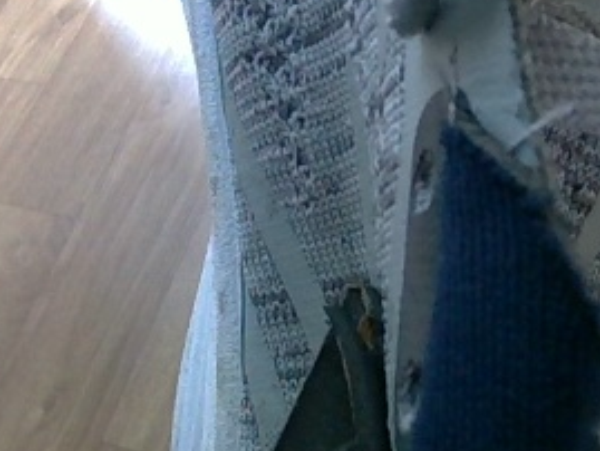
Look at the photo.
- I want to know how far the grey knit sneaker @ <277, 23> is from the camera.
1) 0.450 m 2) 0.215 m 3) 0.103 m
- 3
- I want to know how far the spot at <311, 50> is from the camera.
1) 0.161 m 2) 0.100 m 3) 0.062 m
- 2
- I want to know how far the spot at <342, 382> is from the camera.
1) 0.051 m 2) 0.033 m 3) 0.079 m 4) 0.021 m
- 3
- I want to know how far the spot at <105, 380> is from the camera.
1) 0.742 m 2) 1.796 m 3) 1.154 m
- 1
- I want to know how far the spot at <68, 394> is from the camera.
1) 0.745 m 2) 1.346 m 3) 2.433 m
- 1
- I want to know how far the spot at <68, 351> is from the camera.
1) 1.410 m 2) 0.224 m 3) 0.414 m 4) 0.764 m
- 4
